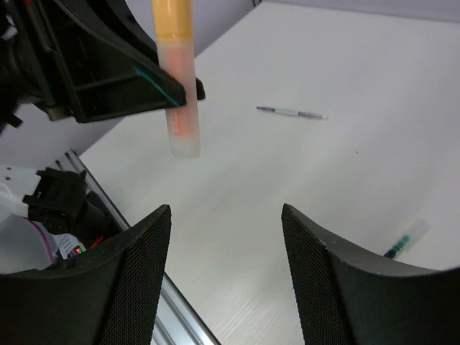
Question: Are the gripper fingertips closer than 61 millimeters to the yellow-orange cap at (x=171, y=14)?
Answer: No.

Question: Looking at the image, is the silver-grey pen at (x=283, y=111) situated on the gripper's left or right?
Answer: Right, as far as I can tell.

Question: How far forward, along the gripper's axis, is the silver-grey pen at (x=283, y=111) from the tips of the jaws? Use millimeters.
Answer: Estimated 365 millimeters.

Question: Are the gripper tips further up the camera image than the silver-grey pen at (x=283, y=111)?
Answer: No.

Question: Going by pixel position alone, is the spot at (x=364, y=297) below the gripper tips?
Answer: Yes.

